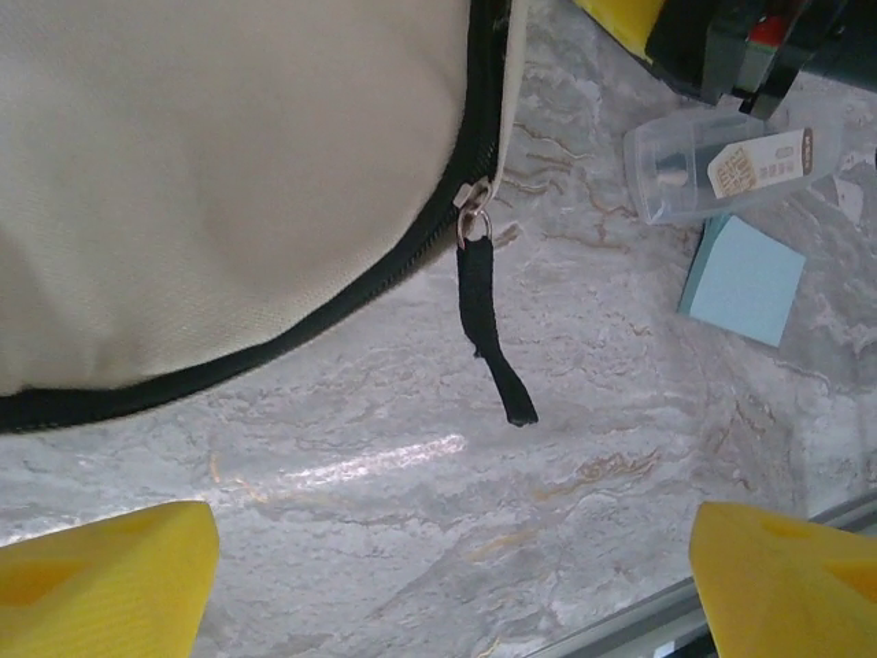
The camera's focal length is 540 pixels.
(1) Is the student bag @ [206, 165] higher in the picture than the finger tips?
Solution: Yes.
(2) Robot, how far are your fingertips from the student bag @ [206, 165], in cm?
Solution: Approx. 12.1 cm.
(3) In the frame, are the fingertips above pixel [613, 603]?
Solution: Yes.
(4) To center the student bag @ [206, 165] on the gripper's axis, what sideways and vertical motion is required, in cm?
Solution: Left by 6.9 cm, up by 4.9 cm.
